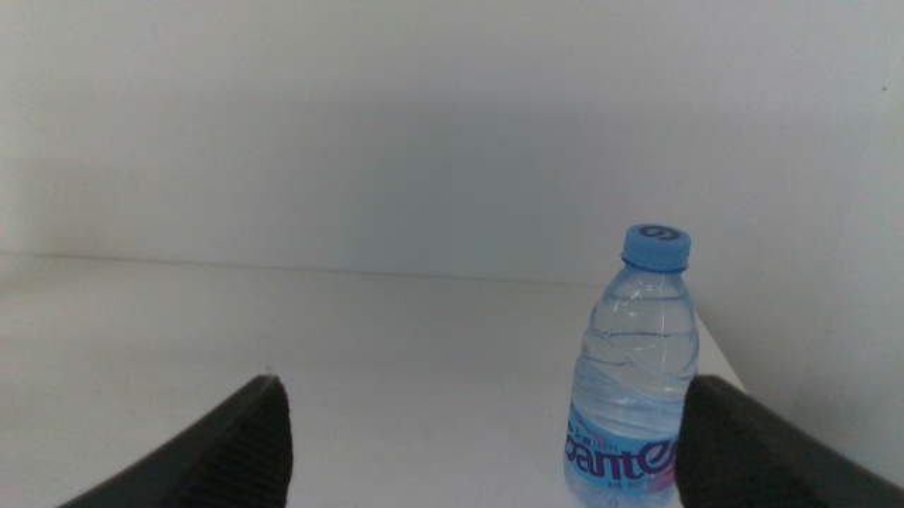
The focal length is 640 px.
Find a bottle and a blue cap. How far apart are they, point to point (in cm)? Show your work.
Bottle: pixel (636, 367), depth ≈ 32.6 cm
Blue cap: pixel (657, 244), depth ≈ 31.0 cm
Gap in the image plane ≈ 6.3 cm
Depth gap = 32.6 − 31.0 = 1.6 cm
Total distance = √(gap in the image plane² + depth gap²) = √(6.3² + 1.6²) = 6.5 cm
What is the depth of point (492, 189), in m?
0.618
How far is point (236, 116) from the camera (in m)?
0.602
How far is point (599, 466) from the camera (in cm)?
34.6
